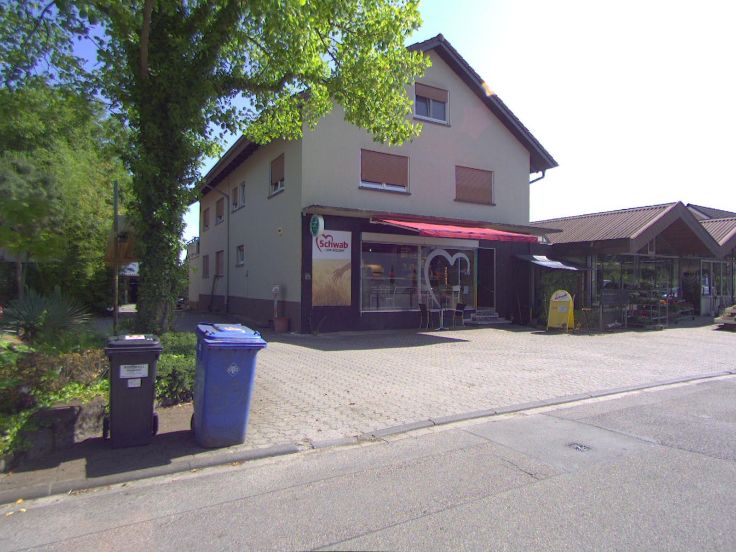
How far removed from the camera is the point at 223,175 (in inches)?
856

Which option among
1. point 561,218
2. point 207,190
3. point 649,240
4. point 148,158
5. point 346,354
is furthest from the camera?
point 207,190

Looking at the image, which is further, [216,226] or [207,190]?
[207,190]

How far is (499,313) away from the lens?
18014 mm

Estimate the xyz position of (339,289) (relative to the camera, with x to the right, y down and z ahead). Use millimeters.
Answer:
(-911, 413, 14231)

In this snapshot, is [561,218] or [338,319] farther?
[561,218]

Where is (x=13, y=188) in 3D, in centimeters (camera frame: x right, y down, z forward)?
(-1206, -286, 1481)

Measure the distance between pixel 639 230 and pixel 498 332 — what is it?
7.38 meters

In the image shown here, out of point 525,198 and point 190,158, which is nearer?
point 190,158

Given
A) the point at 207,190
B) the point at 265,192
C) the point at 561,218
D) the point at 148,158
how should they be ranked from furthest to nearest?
1. the point at 207,190
2. the point at 561,218
3. the point at 265,192
4. the point at 148,158

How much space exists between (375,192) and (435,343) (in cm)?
564

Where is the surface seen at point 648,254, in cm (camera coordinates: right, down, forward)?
(1237, -93, 2070)

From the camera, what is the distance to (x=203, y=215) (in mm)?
26738

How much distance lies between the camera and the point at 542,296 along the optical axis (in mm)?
16823

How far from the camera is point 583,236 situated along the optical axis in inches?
726

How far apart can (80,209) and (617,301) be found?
2141cm

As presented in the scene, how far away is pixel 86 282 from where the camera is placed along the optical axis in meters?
16.9

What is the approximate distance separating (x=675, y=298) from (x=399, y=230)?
1347 centimetres

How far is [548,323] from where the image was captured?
1588 centimetres

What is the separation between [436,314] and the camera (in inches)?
595

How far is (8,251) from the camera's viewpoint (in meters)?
6.34

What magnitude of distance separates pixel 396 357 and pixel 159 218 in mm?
5299

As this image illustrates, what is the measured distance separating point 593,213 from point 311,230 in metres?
14.0
